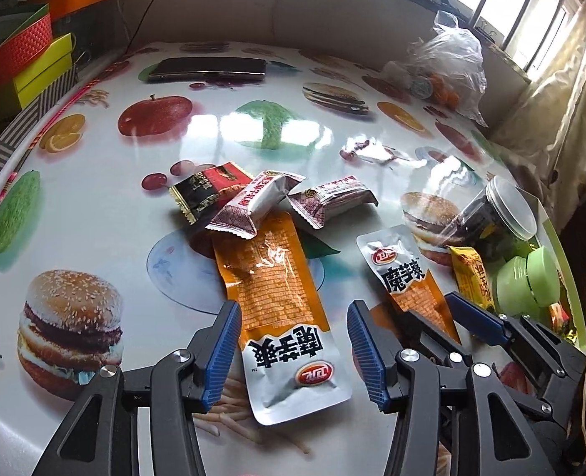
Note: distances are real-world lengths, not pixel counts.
Q: What is the direct line distance between the point at x=76, y=253 and the point at x=265, y=307? Roughly is fine.
A: 135 mm.
Q: Please determine whether the point at x=76, y=253 is closer to the camera than the point at x=206, y=141.
A: Yes.
Q: Give me the direct distance from the point at x=206, y=141 to the point at x=360, y=278. Roughly is fine.
A: 170 mm.
Q: Roughly how far is the point at x=130, y=247 from the point at x=231, y=115 in the actual scene? Roughly is fine.
A: 166 mm.
Q: Give the depth of the point at x=265, y=307 relative to the camera. Roughly is fine.
A: 132 mm.
Q: Depth of the point at x=130, y=247 from the viewer? Roughly is fine.
A: 141 mm.
Q: How far from the camera would you say the point at x=231, y=115 is? Roughly is fine.
A: 234 mm.
